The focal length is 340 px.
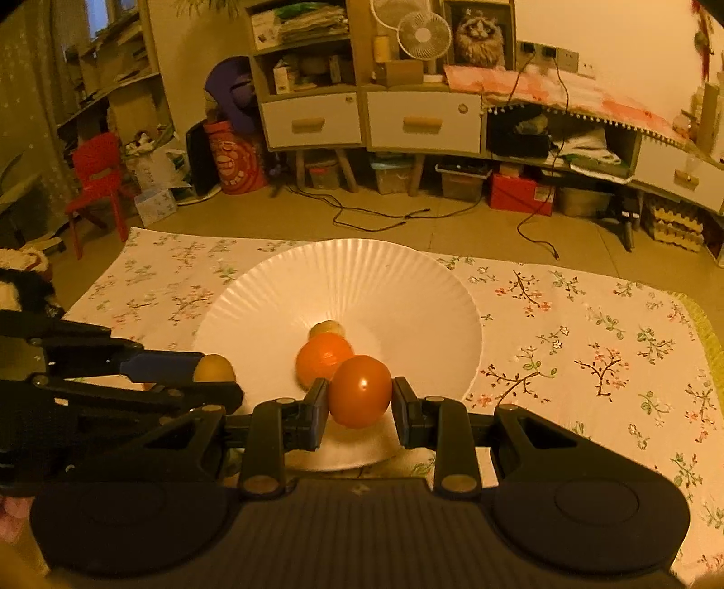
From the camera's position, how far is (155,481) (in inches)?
1.95

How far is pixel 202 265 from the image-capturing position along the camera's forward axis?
37.3 cm

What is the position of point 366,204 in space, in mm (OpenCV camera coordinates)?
(27, -361, 1142)

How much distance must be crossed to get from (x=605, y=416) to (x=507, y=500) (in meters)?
0.21

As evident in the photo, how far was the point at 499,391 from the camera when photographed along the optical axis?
22.1cm

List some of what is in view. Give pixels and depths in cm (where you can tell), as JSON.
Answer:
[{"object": "kiwi", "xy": [215, 367], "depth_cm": 17.2}, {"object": "smooth orange-red tomato", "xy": [360, 390], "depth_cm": 13.4}, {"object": "wide white ribbed plate", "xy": [362, 280], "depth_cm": 29.2}, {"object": "small brown fruit", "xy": [327, 328]}, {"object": "floral cloth", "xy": [588, 345], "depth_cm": 23.4}, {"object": "red chair", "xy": [97, 181], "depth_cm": 118.3}]

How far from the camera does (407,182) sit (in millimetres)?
1139

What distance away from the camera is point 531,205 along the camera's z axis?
3.252ft

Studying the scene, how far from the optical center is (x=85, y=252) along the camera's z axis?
1.25m

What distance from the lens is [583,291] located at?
0.28 m

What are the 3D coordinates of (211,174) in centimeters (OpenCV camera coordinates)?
(-66.9, -60.6, 133.9)

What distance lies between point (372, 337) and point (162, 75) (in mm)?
1905

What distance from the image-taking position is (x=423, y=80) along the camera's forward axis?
868mm

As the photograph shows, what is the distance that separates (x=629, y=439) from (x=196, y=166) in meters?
1.56

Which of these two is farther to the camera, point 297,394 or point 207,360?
point 297,394

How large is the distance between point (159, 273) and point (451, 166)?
953mm

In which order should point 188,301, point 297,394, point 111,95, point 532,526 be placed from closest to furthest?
point 532,526 < point 297,394 < point 188,301 < point 111,95

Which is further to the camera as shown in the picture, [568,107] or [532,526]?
[568,107]
